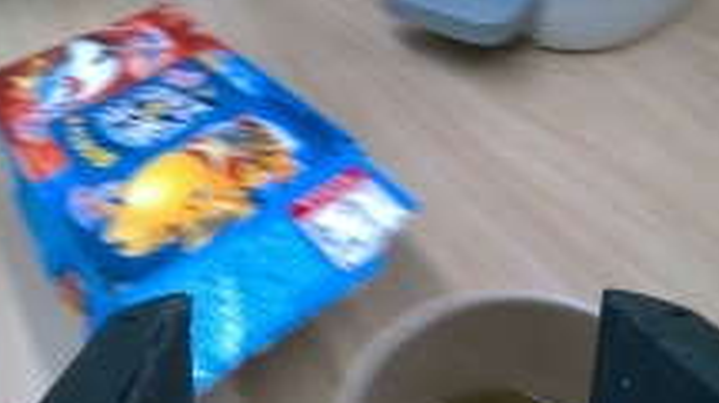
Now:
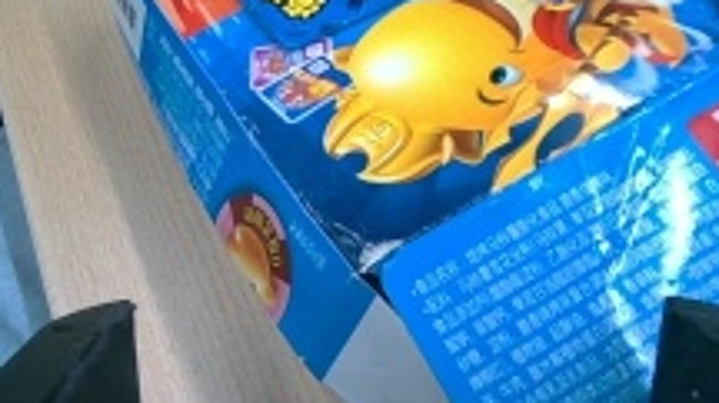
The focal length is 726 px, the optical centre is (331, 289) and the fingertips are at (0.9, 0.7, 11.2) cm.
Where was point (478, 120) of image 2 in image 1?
[183, 218]
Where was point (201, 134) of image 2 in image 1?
[47, 238]
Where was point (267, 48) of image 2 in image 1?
[80, 186]
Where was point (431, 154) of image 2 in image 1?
[157, 239]
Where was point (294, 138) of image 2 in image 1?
[90, 236]
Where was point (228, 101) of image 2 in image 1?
[55, 218]
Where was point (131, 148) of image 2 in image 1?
[19, 248]
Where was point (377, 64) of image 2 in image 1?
[135, 193]
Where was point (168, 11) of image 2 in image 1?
[25, 169]
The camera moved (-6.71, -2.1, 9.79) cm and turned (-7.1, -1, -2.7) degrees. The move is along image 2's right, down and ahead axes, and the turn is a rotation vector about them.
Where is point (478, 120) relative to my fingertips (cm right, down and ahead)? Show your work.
Same point in image 1: (183, 218)
Lens distortion: small
Without the rotation = (183, 218) rotated by (7.1, 1, 2.7) degrees = (199, 119)
Parallax in x = 199 - 478 = -279 px
Pixels from centre = 199 - 331 = -132 px
Depth = (focal length * move right - pixels from centre * move ahead) / parallax = (726 * (-6.71) - (-132) * 9.79) / (-279) = (-4871.46 - (-1292.28)) / (-279) = -3579.18 / (-279) = 12.8 cm
Right of the camera = (x - centre x) * depth / focal length = (478 - 331) * 12.8 / 726 = 2.6 cm
Down from the camera = (y - centre y) * depth / focal length = (120 - 289) * 12.8 / 726 = -3.0 cm
Offset = (right, down, depth) - fingertips = (2.6, -3.0, 12.8) - (0.9, 0.7, 11.2) = (1.7, -3.7, 1.6) cm
Between the fingers? no
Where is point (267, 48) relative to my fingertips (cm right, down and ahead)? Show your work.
Same point in image 1: (80, 186)
Lens distortion: small
Without the rotation = (80, 186) rotated by (7.1, 1, 2.7) degrees = (95, 81)
Parallax in x = 95 - 267 = -172 px
Pixels from centre = 95 - 331 = -236 px
Depth = (focal length * move right - pixels from centre * move ahead) / parallax = (726 * (-6.71) - (-236) * 9.79) / (-172) = (-4871.46 - (-2310.44)) / (-172) = -2561.02 / (-172) = 14.9 cm
Right of the camera = (x - centre x) * depth / focal length = (267 - 331) * 14.9 / 726 = -1.3 cm
Down from the camera = (y - centre y) * depth / focal length = (48 - 289) * 14.9 / 726 = -4.9 cm
Offset = (right, down, depth) - fingertips = (-1.3, -4.9, 14.9) - (0.9, 0.7, 11.2) = (-2.2, -5.6, 3.7) cm
Between the fingers? no
